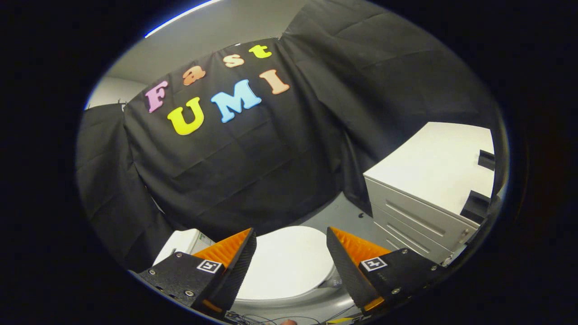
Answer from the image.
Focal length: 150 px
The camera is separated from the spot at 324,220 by 118 cm.
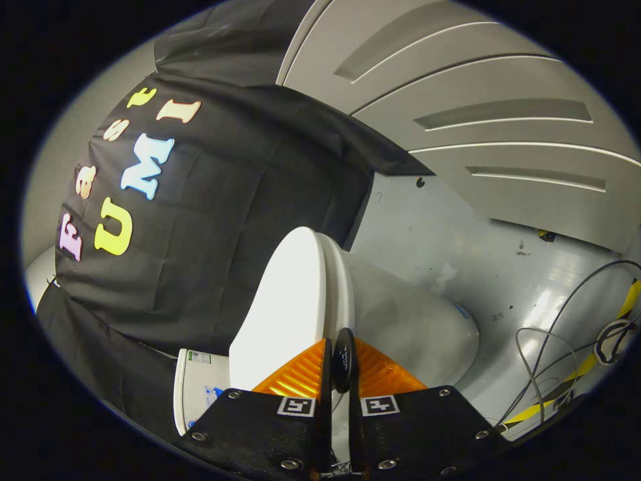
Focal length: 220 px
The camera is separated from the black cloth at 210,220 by 100 cm.
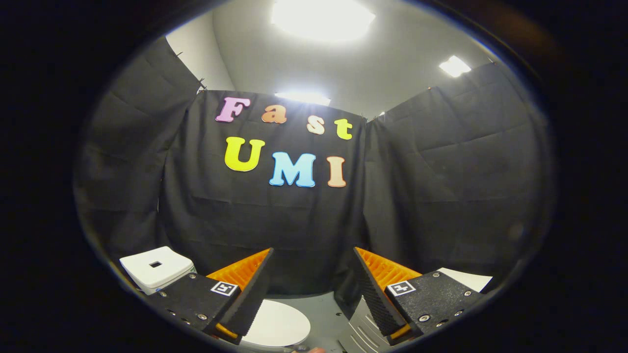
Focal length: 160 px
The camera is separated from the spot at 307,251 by 120 cm.
